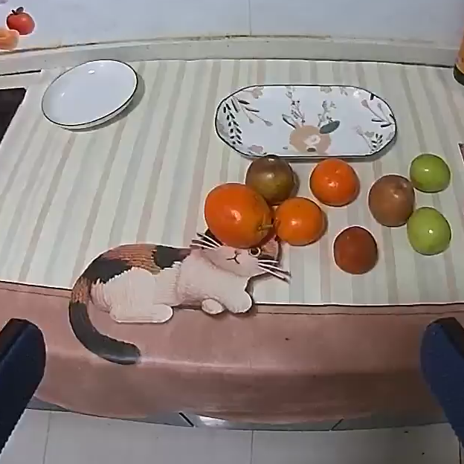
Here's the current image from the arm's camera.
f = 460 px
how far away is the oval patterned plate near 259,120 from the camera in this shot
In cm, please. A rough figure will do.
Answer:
In camera coordinates, the oval patterned plate near 259,120 has a depth of 71cm.
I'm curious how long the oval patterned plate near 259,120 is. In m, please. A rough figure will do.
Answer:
The true length of the oval patterned plate near 259,120, not its pixel size, is 0.28m.
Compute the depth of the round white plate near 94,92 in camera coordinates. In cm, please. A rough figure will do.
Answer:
Seen from the camera, the round white plate near 94,92 lies at a depth of 78cm.
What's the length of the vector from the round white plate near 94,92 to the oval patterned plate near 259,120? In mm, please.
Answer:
From the round white plate near 94,92 to the oval patterned plate near 259,120 it is 306mm.
